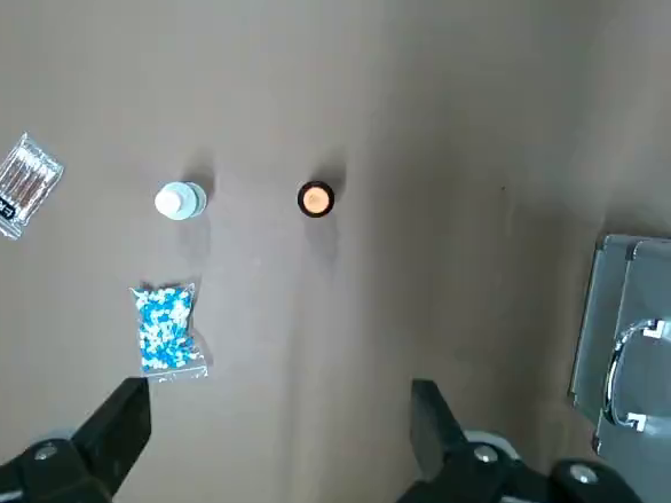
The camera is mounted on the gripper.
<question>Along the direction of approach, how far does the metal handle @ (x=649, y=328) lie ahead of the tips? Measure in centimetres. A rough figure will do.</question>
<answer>About 27 cm</answer>
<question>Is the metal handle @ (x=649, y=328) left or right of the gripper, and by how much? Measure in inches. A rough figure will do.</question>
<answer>13 in right</answer>
